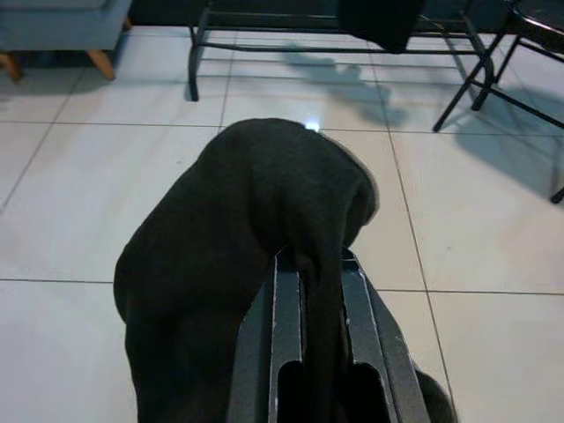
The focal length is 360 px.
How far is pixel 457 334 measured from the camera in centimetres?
76.8

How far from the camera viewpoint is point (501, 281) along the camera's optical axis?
0.836 metres

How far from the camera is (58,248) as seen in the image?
33.49 inches

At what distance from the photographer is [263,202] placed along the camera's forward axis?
0.109m

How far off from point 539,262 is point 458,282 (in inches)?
8.73

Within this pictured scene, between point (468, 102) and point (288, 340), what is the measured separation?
1.368 meters

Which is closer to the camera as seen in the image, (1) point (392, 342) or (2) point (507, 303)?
(1) point (392, 342)

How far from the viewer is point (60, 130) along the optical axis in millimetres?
1078

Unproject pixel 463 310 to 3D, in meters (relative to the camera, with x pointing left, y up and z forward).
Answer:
(-0.407, -0.226, 0.798)

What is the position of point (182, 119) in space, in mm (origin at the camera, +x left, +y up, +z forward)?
(318, 287, 1124)

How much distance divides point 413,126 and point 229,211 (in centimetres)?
113.9

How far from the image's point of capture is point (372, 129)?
1123mm

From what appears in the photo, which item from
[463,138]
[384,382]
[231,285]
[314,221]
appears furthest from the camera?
[463,138]

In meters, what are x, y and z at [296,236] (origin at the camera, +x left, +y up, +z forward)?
(-0.003, -0.007, 0.090)

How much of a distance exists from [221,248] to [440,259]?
853mm

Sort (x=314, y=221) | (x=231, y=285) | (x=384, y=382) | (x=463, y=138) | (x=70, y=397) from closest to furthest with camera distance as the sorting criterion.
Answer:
(x=384, y=382) → (x=314, y=221) → (x=231, y=285) → (x=70, y=397) → (x=463, y=138)

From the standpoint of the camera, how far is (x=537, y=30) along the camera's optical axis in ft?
2.625

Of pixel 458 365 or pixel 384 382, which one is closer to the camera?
pixel 384 382

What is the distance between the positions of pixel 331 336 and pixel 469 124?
126.6cm

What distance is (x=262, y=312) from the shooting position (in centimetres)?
7.3

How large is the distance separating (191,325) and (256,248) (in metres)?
0.036

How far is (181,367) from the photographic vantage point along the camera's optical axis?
11.9cm

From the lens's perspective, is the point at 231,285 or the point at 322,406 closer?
the point at 322,406
